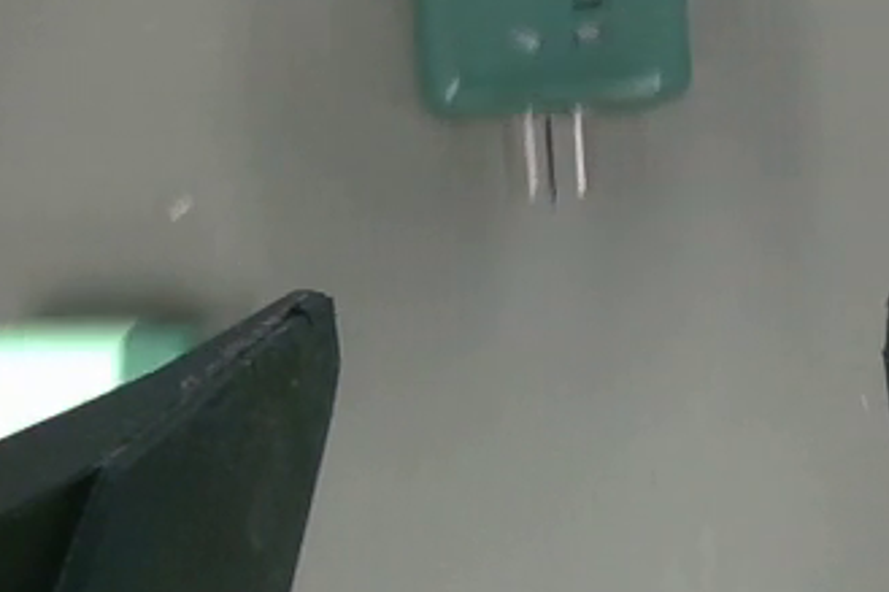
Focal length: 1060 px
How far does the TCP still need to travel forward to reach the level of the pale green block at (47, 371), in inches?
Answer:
1.2 inches
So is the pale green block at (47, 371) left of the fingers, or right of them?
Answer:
left
